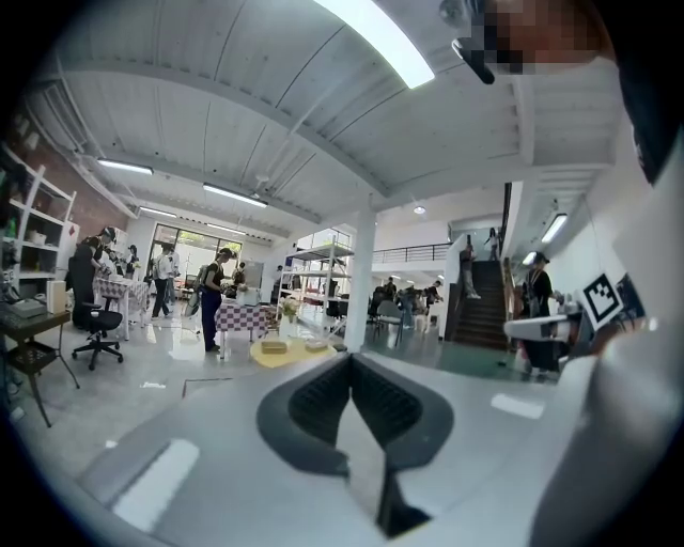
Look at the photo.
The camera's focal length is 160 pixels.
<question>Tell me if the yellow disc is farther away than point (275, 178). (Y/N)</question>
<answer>N</answer>
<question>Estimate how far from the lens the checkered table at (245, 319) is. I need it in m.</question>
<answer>roughly 1.99 m</answer>
